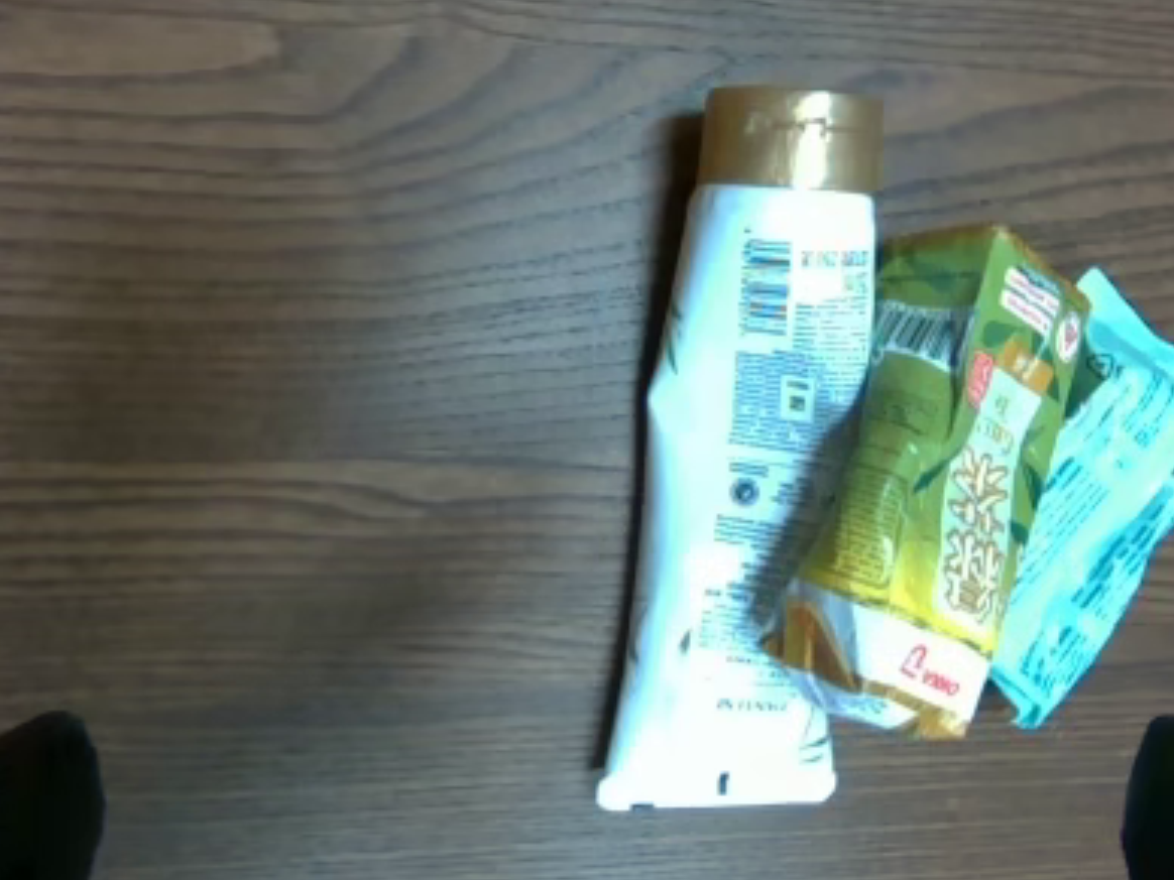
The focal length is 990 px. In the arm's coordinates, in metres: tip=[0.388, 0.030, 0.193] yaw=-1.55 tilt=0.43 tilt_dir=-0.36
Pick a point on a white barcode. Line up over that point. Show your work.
White barcode: pixel (764, 255)
Going straight down, the gripper lands at: (475, 499)
Offset right in the picture ~ 0.071 m
Offset up in the picture ~ 0.070 m
Picture right, in the arm's axes = (cos(yaw), sin(yaw)) = (cos(-1.55), sin(-1.55)) = (0.021, -1.000)
Picture up, in the arm's axes = (-sin(yaw), cos(yaw)) = (1.000, 0.021)
Move = offset right * picture right + offset up * picture up = 0.071 * (0.021, -1.000) + 0.070 * (1.000, 0.021) = (0.071, -0.070) m
Target = tip + move = (0.388, 0.030) + (0.071, -0.070) = (0.459, -0.040) m
Distance to move = sqrt(0.071**2 + (-0.070)**2) = 0.100 m
Already lined up (within 0.02 m)? 0.100 >= 0.02, so no
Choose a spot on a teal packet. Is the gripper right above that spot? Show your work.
Teal packet: pixel (1160, 446)
Going straight down, the gripper lands at: (475, 499)
Offset right in the picture ~ 0.201 m
Offset up in the picture ~ 0.019 m
Picture right, in the arm's axes = (cos(yaw), sin(yaw)) = (cos(-1.55), sin(-1.55)) = (0.021, -1.000)
Picture up, in the arm's axes = (-sin(yaw), cos(yaw)) = (1.000, 0.021)
Move = offset right * picture right + offset up * picture up = 0.201 * (0.021, -1.000) + 0.019 * (1.000, 0.021) = (0.023, -0.201) m
Target = tip + move = (0.388, 0.030) + (0.023, -0.201) = (0.411, -0.171) m
Distance to move = sqrt(0.023**2 + (-0.201)**2) = 0.202 m
Lined up (within 0.02 m)? 0.202 >= 0.02, so no
